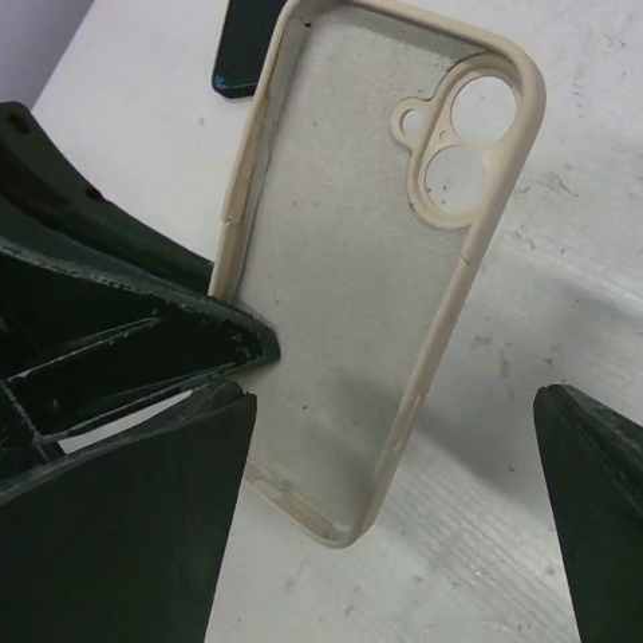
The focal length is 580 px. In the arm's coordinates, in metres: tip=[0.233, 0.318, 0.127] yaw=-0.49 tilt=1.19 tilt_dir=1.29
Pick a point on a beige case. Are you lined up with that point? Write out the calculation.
Beige case: pixel (350, 253)
Going straight down, the gripper lands at: (398, 393)
Error right in the picture ≈ -0.010 m
Error up in the picture ≈ 0.038 m
Picture right, in the arm's axes = (cos(yaw), sin(yaw)) = (cos(-0.49), sin(-0.49)) = (0.882, -0.471)
Picture up, in the arm's axes = (-sin(yaw), cos(yaw)) = (0.471, 0.882)
Move = error right × picture right + error up × picture up = -0.010 × (0.882, -0.471) + 0.038 × (0.471, 0.882) = (0.009, 0.038) m
Target = tip + move = (0.233, 0.318) + (0.009, 0.038) = (0.242, 0.356) m
Length of the move = √(0.009² + 0.038²) = 0.039 m
Lined up (within 0.02 m)? 0.039 ≥ 0.02, so no
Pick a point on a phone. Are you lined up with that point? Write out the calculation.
Phone: pixel (243, 59)
Going straight down, the gripper lands at: (398, 393)
Error right in the picture ≈ -0.175 m
Error up in the picture ≈ 0.250 m
Picture right, in the arm's axes = (cos(yaw), sin(yaw)) = (cos(-0.49), sin(-0.49)) = (0.882, -0.471)
Picture up, in the arm's axes = (-sin(yaw), cos(yaw)) = (0.471, 0.882)
Move = error right × picture right + error up × picture up = -0.175 × (0.882, -0.471) + 0.250 × (0.471, 0.882) = (-0.037, 0.303) m
Target = tip + move = (0.233, 0.318) + (-0.037, 0.303) = (0.196, 0.621) m
Length of the move = √((-0.037)² + 0.303²) = 0.305 m
Lined up (within 0.02 m)? 0.305 ≥ 0.02, so no
